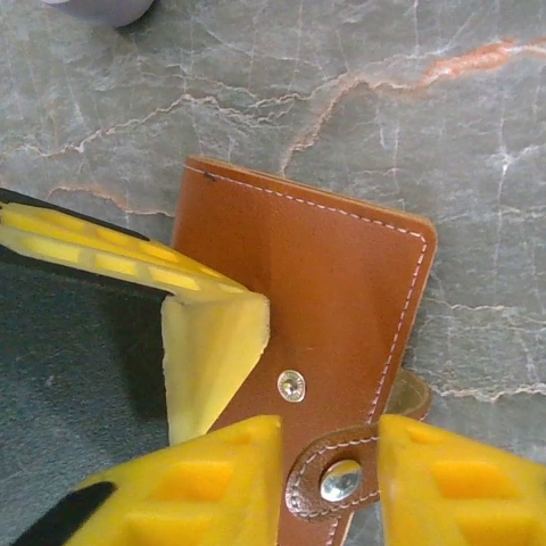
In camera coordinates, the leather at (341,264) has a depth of 0.109 m.
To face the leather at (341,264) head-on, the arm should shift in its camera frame up.
